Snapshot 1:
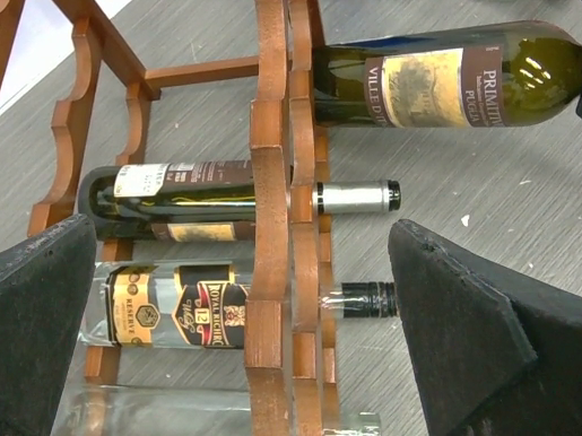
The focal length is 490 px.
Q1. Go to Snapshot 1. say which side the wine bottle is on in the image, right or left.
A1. left

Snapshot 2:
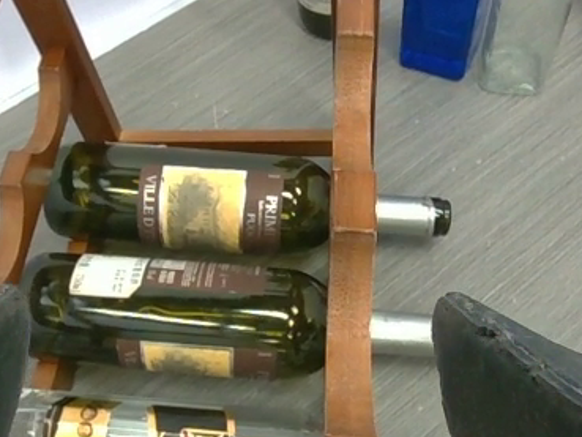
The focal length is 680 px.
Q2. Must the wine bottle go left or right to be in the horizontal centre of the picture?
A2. right

